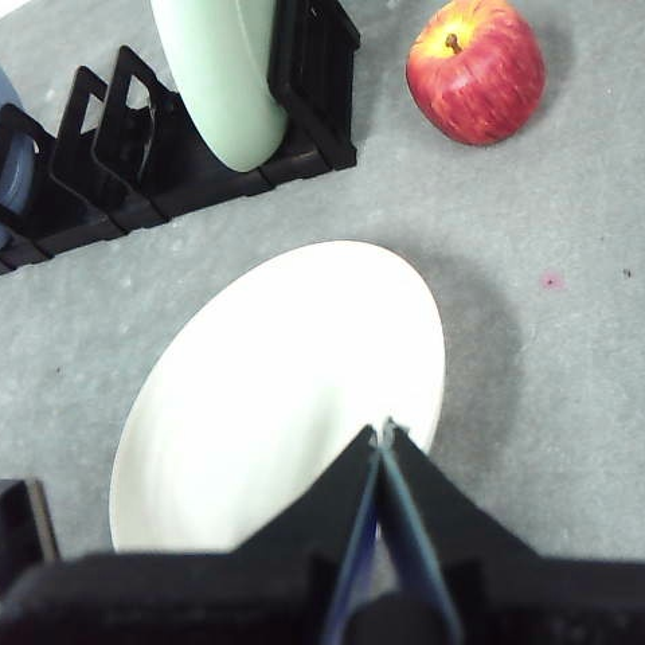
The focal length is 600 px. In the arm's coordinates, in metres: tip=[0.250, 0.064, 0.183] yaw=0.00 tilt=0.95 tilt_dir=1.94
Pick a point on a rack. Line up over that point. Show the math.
Rack: pixel (151, 161)
Going straight down, the gripper lands at: (556, 545)
Gap right in the image ≈ -0.271 m
Gap up in the image ≈ 0.295 m
Image right, in the arm's axes = (cos(yaw), sin(yaw)) = (cos(0.00), sin(0.00)) = (1.000, 0.000)
Image up, in the arm's axes = (-sin(yaw), cos(yaw)) = (0.000, 1.000)
Move = gap right * image right + gap up * image up = -0.271 * (1.000, 0.000) + 0.295 * (0.000, 1.000) = (-0.271, 0.295) m
Target = tip + move = (0.250, 0.064) + (-0.271, 0.295) = (-0.021, 0.359) m
Distance to move = sqrt((-0.271)^2 + 0.295^2) = 0.401 m
Lined up before the move (within 0.02 m)? 0.401 >= 0.02, so no
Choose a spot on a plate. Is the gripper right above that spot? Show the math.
Plate: pixel (285, 390)
Going straight down, the gripper lands at: (556, 545)
Gap right in the image ≈ -0.149 m
Gap up in the image ≈ 0.096 m
Image right, in the arm's axes = (cos(yaw), sin(yaw)) = (cos(0.00), sin(0.00)) = (1.000, 0.000)
Image up, in the arm's axes = (-sin(yaw), cos(yaw)) = (0.000, 1.000)
Move = gap right * image right + gap up * image up = -0.149 * (1.000, 0.000) + 0.096 * (0.000, 1.000) = (-0.149, 0.096) m
Target = tip + move = (0.250, 0.064) + (-0.149, 0.096) = (0.101, 0.160) m
Distance to move = sqrt((-0.149)^2 + 0.096^2) = 0.177 m
Lined up (within 0.02 m)? 0.177 >= 0.02, so no
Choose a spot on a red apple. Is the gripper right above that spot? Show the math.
Red apple: pixel (475, 70)
Going straight down, the gripper lands at: (556, 545)
Gap right in the image ≈ 0.002 m
Gap up in the image ≈ 0.221 m
Image right, in the arm's axes = (cos(yaw), sin(yaw)) = (cos(0.00), sin(0.00)) = (1.000, 0.000)
Image up, in the arm's axes = (-sin(yaw), cos(yaw)) = (0.000, 1.000)
Move = gap right * image right + gap up * image up = 0.002 * (1.000, 0.000) + 0.221 * (0.000, 1.000) = (0.002, 0.221) m
Target = tip + move = (0.250, 0.064) + (0.002, 0.221) = (0.252, 0.285) m
Distance to move = sqrt(0.002^2 + 0.221^2) = 0.221 m
Lined up (within 0.02 m)? 0.221 >= 0.02, so no
